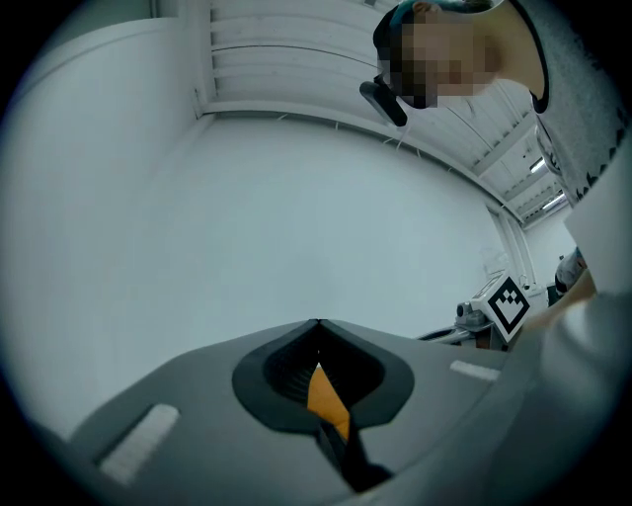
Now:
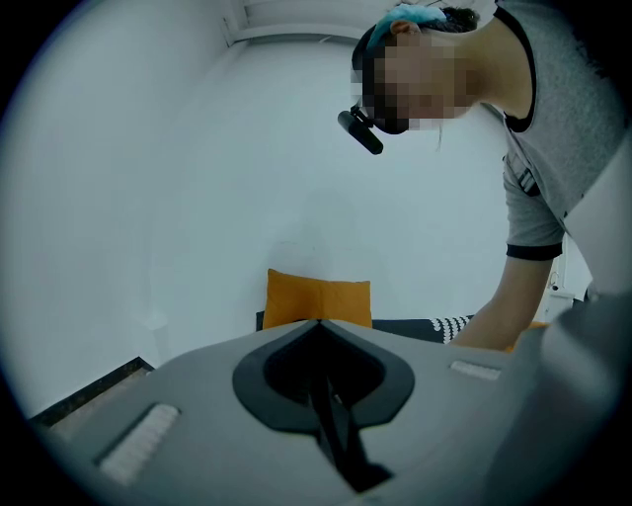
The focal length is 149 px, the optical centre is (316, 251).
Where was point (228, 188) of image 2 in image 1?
[193, 282]
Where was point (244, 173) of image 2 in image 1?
[208, 267]
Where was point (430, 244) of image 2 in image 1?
[393, 310]
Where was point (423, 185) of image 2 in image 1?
[377, 256]
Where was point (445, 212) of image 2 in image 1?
[402, 275]
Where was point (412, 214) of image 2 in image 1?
[372, 287]
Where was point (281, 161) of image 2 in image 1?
[244, 254]
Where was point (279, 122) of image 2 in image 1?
[241, 211]
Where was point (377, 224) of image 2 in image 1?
[341, 305]
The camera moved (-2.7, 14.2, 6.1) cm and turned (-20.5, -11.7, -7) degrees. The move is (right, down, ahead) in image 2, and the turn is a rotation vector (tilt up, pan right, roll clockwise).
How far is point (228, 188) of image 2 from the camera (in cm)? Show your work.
Same point in image 1: (193, 282)
Lens distortion: too large to triangulate
Depth ~ 57.5 cm
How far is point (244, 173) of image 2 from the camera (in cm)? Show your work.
Same point in image 1: (208, 267)
Lens distortion: too large to triangulate
Depth ~ 58.0 cm
